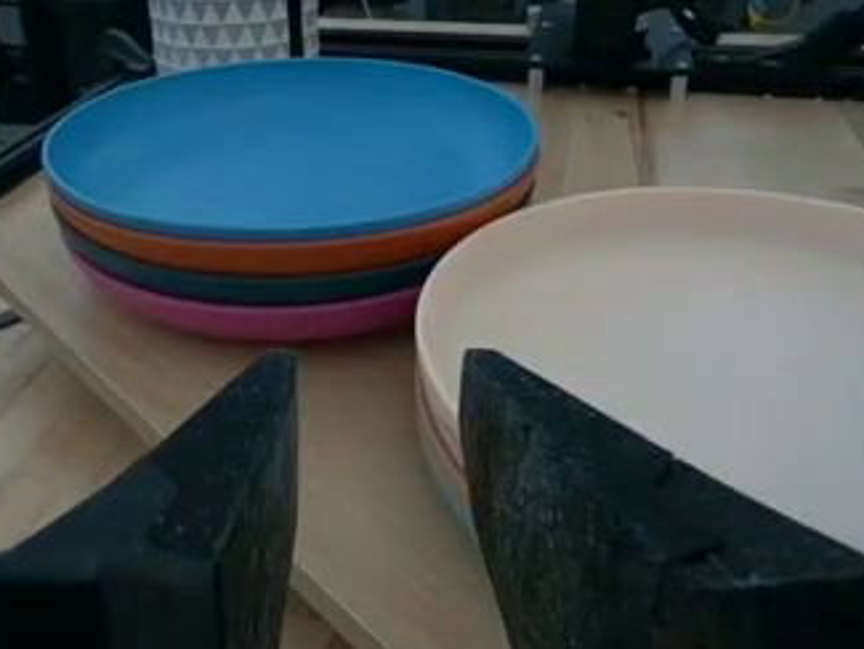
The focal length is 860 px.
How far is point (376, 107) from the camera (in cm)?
42.4
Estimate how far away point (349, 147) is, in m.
0.407
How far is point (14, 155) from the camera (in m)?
0.560
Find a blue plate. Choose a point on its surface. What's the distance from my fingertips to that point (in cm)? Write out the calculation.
Where the fingertips would meet: pixel (394, 398), depth: about 11.0 cm
Blue plate: pixel (283, 150), depth: about 40.8 cm
Forward = object depth - fingertip depth = 40.8 - 11.0 = 29.8 cm
Right of the fingertips: about -2.5 cm
Down from the fingertips: about -6.5 cm
Total distance = sqrt(forward^2 + right^2 + down^2) = sqrt(29.8^2 + (-2.5)^2 + (-6.5)^2) = 30.6 cm
